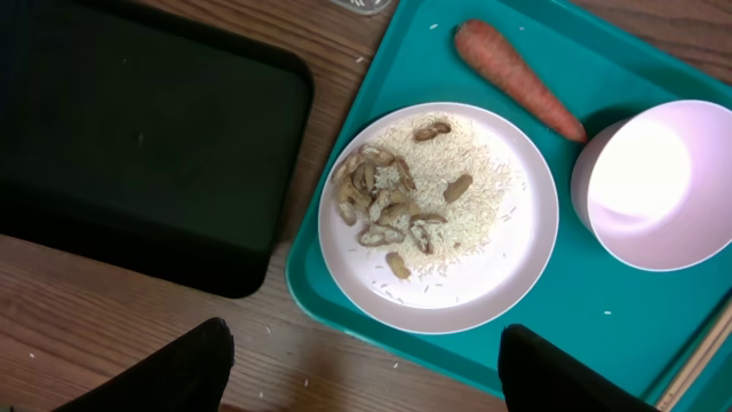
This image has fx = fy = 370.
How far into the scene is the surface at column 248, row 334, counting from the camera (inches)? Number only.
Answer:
13.2
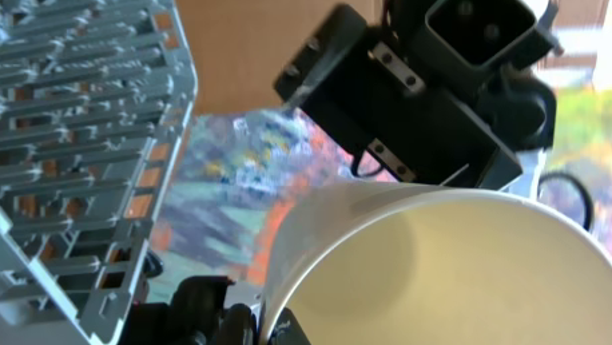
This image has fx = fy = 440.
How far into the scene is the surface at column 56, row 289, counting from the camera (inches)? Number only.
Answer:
11.4
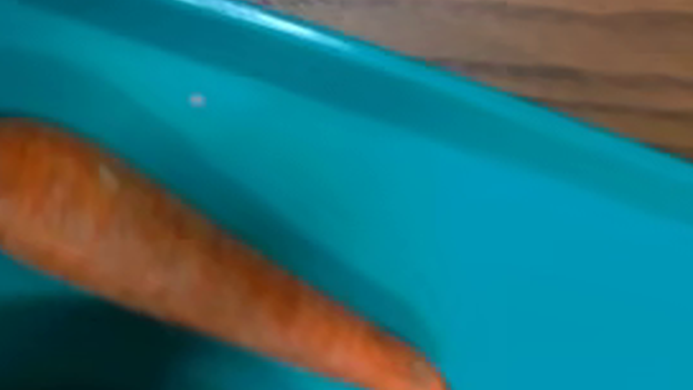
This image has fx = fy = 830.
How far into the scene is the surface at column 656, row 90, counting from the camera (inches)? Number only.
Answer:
9.2
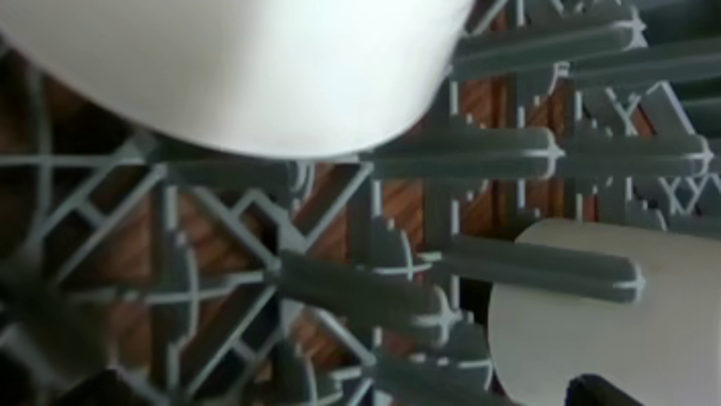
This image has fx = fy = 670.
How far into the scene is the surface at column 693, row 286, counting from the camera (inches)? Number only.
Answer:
7.6
